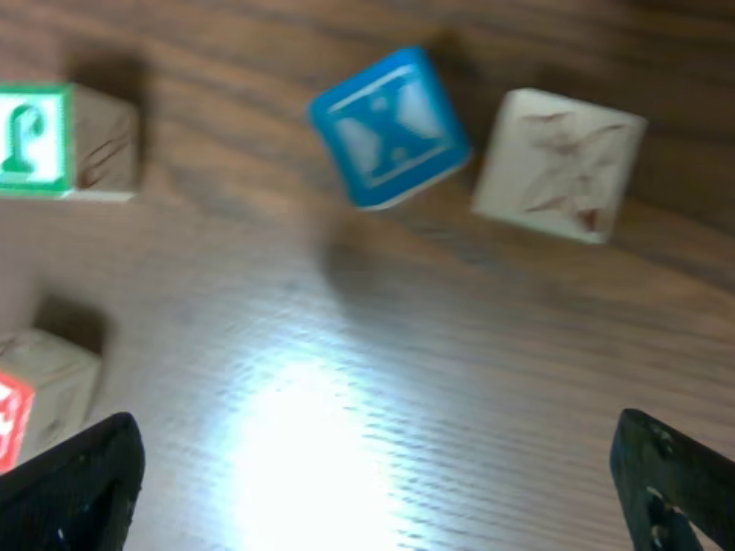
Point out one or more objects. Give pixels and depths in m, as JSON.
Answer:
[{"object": "blue-faced cube", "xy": [386, 126], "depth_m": 0.120}]

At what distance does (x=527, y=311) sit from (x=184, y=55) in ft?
0.435

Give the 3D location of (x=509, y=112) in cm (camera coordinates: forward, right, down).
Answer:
(11.7, 3.3, -3.8)

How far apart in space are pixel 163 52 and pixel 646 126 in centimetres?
14.7

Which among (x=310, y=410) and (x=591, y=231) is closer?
(x=591, y=231)

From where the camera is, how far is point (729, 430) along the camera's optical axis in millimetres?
146

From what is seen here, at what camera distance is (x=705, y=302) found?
14.3cm

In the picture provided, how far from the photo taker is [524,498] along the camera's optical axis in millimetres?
157

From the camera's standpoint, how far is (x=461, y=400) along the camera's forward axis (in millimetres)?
156

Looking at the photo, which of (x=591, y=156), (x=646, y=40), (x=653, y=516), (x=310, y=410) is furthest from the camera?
(x=310, y=410)

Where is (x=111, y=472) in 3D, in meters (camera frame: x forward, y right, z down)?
(0.085, -0.044, 0.034)

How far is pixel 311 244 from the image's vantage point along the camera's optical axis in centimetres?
15.7

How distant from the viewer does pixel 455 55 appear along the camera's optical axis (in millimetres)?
144

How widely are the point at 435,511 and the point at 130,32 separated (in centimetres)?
18.2

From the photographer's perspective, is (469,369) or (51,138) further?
(469,369)

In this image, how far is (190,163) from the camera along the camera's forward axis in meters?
0.159

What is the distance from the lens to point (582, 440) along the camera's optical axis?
152 millimetres

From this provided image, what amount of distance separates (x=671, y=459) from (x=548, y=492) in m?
0.088
